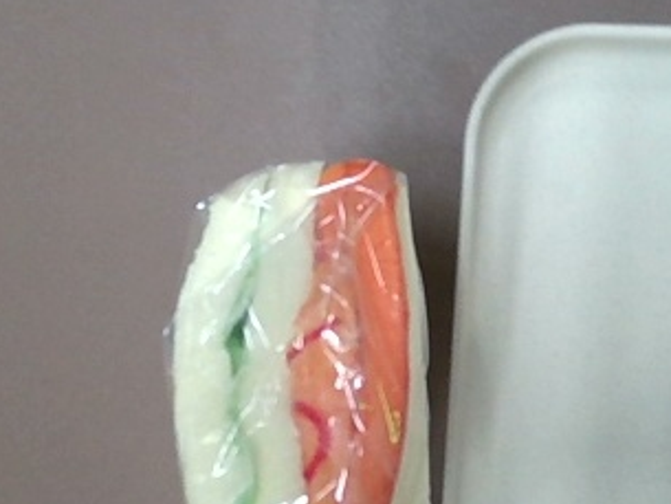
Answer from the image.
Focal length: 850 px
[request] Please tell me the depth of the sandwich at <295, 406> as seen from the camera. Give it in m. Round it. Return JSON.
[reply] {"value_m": 0.15}
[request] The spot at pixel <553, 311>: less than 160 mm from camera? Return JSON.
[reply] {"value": false}
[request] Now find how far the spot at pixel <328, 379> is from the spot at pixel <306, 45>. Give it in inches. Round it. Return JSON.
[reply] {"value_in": 6}
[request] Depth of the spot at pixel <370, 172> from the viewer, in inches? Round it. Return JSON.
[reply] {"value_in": 8}
